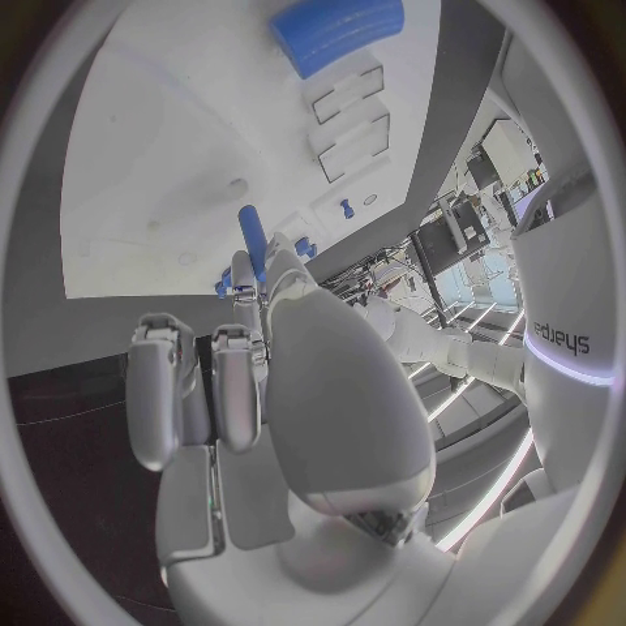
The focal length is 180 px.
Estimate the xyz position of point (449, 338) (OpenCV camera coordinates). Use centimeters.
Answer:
(40.8, 6.0, 40.7)

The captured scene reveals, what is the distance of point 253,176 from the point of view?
0.13 metres

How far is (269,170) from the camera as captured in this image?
13.3 centimetres

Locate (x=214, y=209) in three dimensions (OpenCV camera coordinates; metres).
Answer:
(-0.088, -0.078, 0.142)

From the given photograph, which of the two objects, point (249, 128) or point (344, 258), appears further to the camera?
point (344, 258)

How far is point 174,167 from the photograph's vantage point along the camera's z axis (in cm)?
8.5

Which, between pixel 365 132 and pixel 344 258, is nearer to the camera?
pixel 365 132

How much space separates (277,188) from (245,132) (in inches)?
2.55

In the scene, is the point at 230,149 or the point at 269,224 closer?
the point at 230,149

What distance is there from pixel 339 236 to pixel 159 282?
1.018 feet

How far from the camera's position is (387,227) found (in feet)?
1.35

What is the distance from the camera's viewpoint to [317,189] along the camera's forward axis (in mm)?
180

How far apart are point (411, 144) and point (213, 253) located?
27.3 cm

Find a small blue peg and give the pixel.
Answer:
[251,243]

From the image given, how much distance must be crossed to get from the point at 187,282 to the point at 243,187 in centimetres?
15.6

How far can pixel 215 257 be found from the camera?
21.2 centimetres

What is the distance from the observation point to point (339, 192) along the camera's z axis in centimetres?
19.6

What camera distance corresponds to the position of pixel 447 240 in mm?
1022
